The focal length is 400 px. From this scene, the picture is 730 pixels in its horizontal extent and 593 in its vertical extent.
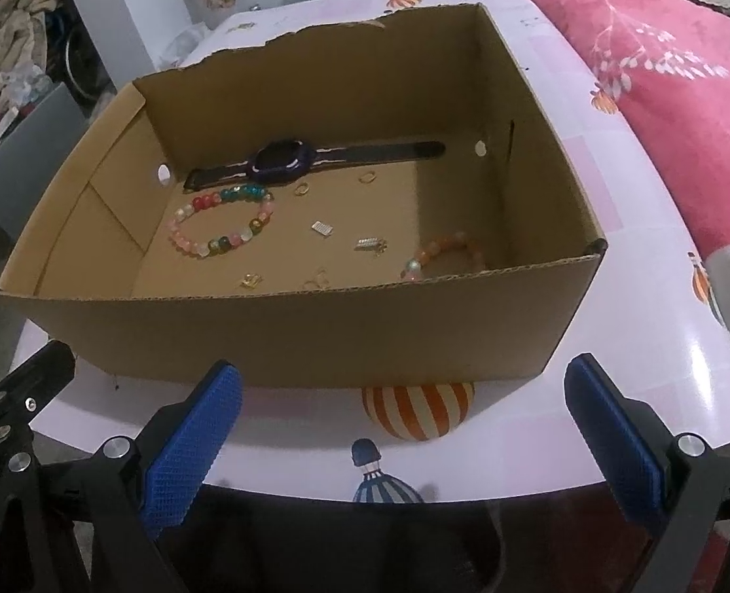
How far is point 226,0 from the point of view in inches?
58.34

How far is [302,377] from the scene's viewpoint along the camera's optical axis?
20.4 cm

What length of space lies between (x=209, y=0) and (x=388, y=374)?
6.856 feet

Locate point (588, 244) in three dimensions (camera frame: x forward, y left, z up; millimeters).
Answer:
(111, -69, 15)

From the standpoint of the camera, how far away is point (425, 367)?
184 mm

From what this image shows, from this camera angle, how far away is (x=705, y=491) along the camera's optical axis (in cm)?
4.6

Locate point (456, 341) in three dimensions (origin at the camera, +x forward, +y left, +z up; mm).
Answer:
(156, -36, -18)

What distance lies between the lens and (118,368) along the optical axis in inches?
9.08

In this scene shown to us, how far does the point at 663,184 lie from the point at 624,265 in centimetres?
8.9

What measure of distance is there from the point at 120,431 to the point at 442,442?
0.213 meters

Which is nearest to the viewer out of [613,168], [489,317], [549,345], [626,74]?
[489,317]

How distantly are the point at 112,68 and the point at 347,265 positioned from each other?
6.336 ft

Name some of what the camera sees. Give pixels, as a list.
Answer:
- orange bead bracelet (447, 254)

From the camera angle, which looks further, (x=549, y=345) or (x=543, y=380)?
(x=543, y=380)

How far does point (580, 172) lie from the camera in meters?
0.245

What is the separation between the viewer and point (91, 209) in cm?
24.3

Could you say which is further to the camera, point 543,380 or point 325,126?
point 325,126

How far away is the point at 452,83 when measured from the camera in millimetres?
270
